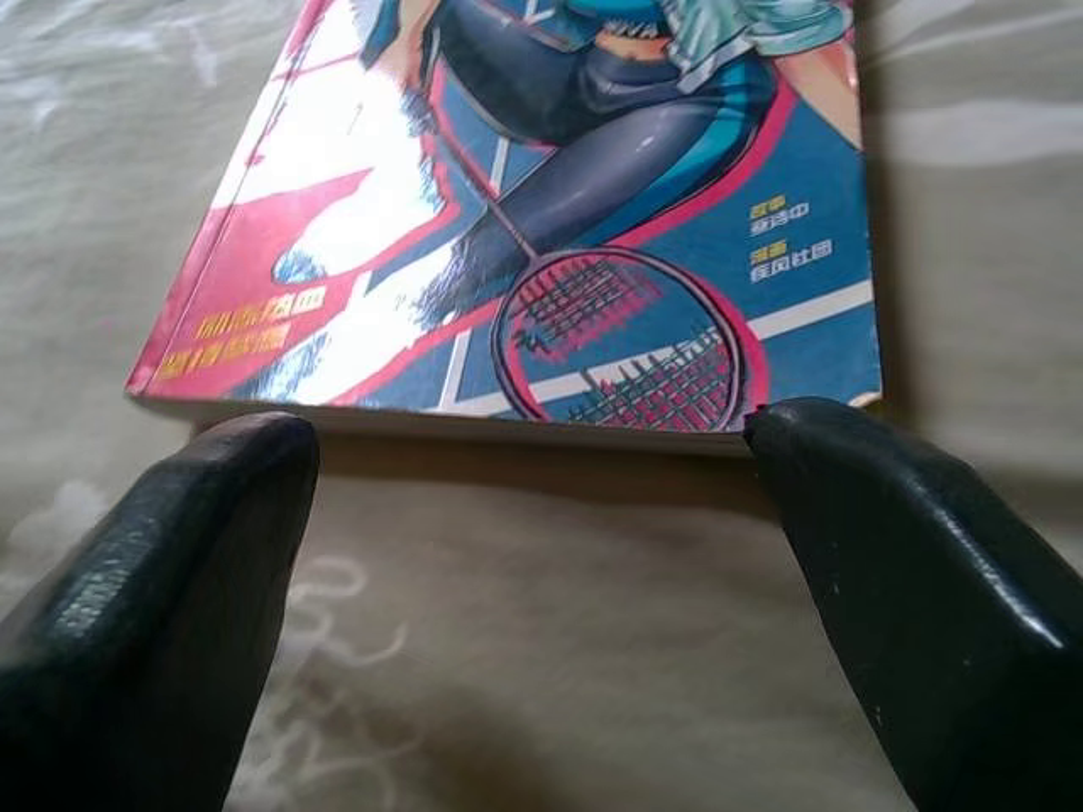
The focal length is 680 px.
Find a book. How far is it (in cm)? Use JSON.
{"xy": [569, 220], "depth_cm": 13.2}
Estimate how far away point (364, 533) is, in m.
0.13
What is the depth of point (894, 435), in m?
0.08
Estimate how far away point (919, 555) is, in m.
0.07
